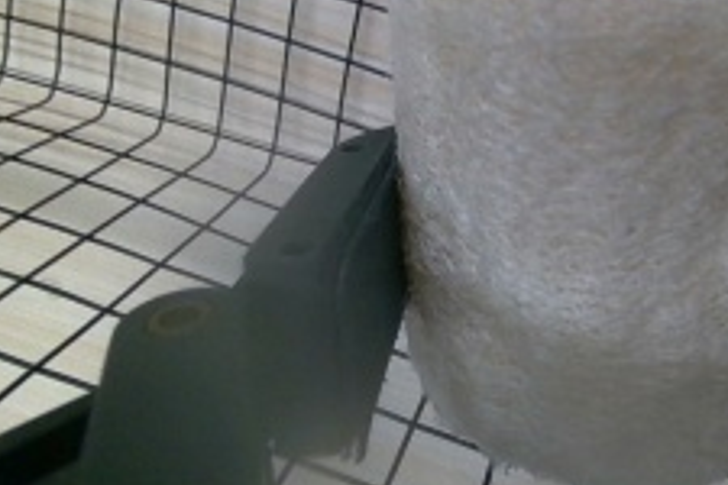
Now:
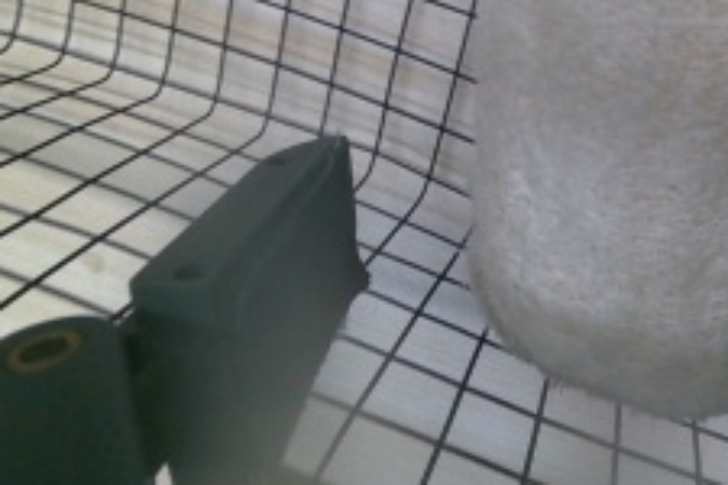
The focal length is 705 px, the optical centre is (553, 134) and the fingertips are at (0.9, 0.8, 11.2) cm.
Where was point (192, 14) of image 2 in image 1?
[134, 29]
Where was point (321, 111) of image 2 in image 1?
[273, 126]
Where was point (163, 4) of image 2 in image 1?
[102, 20]
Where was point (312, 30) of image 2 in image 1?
[258, 43]
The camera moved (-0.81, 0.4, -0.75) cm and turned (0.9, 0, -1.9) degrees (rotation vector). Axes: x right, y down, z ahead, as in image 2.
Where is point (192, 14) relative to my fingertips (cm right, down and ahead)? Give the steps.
Same point in image 1: (134, 29)
Lens distortion: small
Without the rotation = (134, 29) rotated by (-0.9, 0, 1.9) degrees = (139, 27)
Disparity in x = 139 − 192 = -53 px
Pixels from centre = 139 − 553 = -414 px
Depth = (focal length × move right − pixels from centre × move ahead) ÷ disparity = (705 × (-0.81) − (-414) × (-0.75)) ÷ (-53) = (-571.05 − 310.5) ÷ (-53) = -881.55 ÷ (-53) = 16.6 cm
Right of the camera = (x − centre x) × depth ÷ focal length = (192 − 553) × 16.6 ÷ 705 = -8.5 cm
Down from the camera = (y − centre y) × depth ÷ focal length = (14 − 134) × 16.6 ÷ 705 = -2.8 cm
From the fingertips = (right, down, depth) − fingertips = (-8.5, -2.8, 16.6) − (0.9, 0.8, 11.2) = (-9.4, -3.6, 5.4) cm
Would closing now pinch that exact spot? no
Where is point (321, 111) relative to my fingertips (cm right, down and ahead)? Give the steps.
Same point in image 1: (273, 126)
Lens distortion: small
Without the rotation = (273, 126) rotated by (-0.9, 0, 1.9) degrees = (273, 128)
Disparity in x = 273 − 321 = -48 px
Pixels from centre = 273 − 553 = -280 px
Depth = (focal length × move right − pixels from centre × move ahead) ÷ disparity = (705 × (-0.81) − (-280) × (-0.75)) ÷ (-48) = (-571.05 − 210) ÷ (-48) = -781.05 ÷ (-48) = 16.3 cm
Right of the camera = (x − centre x) × depth ÷ focal length = (321 − 553) × 16.3 ÷ 705 = -5.4 cm
Down from the camera = (y − centre y) × depth ÷ focal length = (111 − 134) × 16.3 ÷ 705 = -0.5 cm
From the fingertips = (right, down, depth) − fingertips = (-5.4, -0.5, 16.3) − (0.9, 0.8, 11.2) = (-6.3, -1.3, 5.1) cm
Would closing now pinch that exact spot? no
